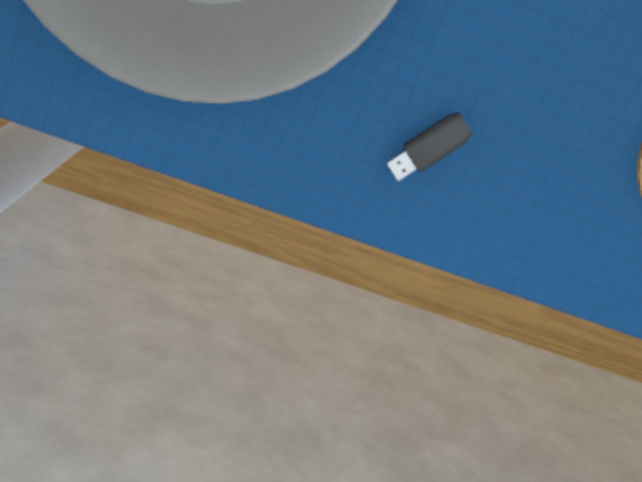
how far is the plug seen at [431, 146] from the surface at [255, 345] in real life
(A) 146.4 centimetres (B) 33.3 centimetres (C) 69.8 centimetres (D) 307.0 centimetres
(C) 69.8 centimetres
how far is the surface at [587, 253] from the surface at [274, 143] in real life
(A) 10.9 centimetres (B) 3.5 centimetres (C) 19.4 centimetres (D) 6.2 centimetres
(C) 19.4 centimetres
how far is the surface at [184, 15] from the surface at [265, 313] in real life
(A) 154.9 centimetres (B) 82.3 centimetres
(B) 82.3 centimetres
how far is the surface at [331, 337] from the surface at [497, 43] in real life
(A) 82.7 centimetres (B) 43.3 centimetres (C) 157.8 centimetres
(A) 82.7 centimetres
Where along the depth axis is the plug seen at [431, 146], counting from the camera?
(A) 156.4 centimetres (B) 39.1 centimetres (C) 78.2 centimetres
(B) 39.1 centimetres
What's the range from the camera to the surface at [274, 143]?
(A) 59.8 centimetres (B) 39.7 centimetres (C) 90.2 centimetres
(B) 39.7 centimetres
